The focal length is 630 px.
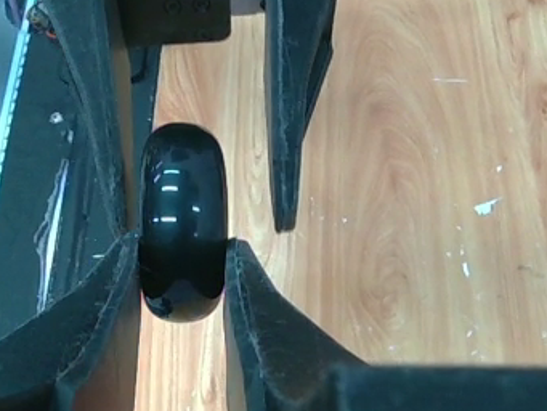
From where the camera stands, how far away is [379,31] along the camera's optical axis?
0.459m

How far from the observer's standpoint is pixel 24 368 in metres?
0.073

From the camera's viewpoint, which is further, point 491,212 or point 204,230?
point 491,212

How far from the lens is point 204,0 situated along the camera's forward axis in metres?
0.203

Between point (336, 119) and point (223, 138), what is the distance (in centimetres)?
8.0

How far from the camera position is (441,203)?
40.9 centimetres

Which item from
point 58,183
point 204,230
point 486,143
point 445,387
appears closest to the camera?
point 445,387

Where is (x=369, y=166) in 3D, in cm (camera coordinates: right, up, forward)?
(6.3, 2.7, 42.4)

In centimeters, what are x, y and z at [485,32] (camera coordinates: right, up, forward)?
(14.8, 12.1, 44.6)

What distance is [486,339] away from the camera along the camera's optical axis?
1.239ft

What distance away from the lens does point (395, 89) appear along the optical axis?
0.441 metres

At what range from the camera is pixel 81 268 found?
42.7 centimetres

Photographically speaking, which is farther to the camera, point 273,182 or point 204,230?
point 273,182

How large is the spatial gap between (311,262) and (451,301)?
0.086 metres

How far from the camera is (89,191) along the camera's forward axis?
1.462 feet

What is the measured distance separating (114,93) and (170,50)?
1.087 feet

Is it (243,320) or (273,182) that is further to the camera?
(273,182)

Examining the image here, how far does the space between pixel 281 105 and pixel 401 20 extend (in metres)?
0.324

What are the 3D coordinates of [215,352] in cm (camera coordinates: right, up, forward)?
(-3.7, -9.2, 39.5)

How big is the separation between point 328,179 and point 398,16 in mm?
137

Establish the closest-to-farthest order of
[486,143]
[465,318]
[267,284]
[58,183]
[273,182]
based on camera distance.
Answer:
1. [267,284]
2. [273,182]
3. [465,318]
4. [486,143]
5. [58,183]

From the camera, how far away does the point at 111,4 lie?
16.8cm

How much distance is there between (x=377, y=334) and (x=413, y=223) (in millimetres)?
74
